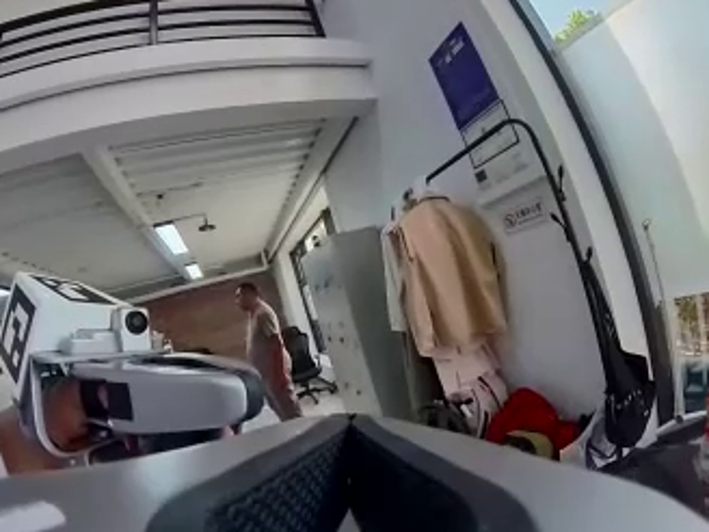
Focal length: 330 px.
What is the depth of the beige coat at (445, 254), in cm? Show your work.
Real size ≈ 76.5 cm
Edges: (435, 198), (464, 351)
Apparent size = sqrt((464 - 435)^2 + (351 - 198)^2) = 156 px
Depth = focal length * real size / apparent size = 330 * 76.5 / 156 = 161.8 cm
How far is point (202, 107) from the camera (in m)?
1.761
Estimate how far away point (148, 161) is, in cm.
247.9
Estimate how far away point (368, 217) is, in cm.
277.9
